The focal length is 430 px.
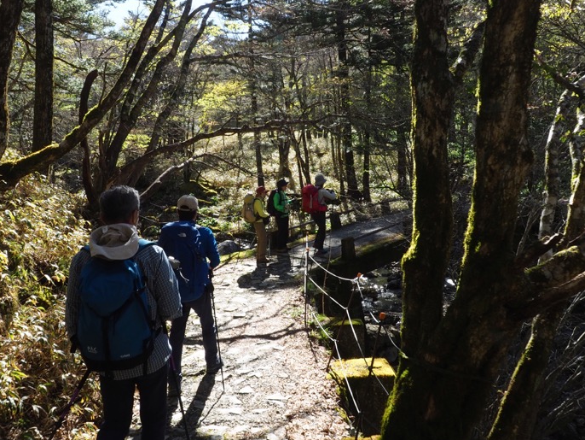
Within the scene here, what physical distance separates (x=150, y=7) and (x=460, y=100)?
7730mm

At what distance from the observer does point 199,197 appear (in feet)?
72.9

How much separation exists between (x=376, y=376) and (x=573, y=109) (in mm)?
6227

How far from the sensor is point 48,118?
23.9ft

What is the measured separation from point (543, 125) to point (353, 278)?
6.48 m

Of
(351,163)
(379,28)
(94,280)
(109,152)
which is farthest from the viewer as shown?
(351,163)

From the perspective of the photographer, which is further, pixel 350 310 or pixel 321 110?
pixel 321 110

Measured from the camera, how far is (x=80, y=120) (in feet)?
22.9

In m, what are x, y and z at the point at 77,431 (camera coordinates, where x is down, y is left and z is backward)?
(1.83, 1.87, -3.71)

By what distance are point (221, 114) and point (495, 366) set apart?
1945 centimetres

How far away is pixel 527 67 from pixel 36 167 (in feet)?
22.0

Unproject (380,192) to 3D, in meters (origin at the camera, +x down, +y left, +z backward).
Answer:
(-1.40, -4.52, -21.98)

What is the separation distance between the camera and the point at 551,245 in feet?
8.68

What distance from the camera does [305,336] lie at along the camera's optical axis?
6916mm

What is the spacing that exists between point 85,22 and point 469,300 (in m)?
10.3

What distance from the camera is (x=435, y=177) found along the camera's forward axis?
10.6 feet

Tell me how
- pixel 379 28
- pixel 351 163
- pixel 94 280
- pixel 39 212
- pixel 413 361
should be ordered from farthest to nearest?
pixel 351 163
pixel 379 28
pixel 39 212
pixel 413 361
pixel 94 280

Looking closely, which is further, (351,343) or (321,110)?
(321,110)

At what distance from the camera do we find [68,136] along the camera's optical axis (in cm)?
677

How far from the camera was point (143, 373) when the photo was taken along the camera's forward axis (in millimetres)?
2719

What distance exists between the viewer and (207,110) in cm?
2061

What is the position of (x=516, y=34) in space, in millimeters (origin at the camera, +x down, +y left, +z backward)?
(-1080, -1305, -2502)

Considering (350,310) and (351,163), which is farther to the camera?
(351,163)
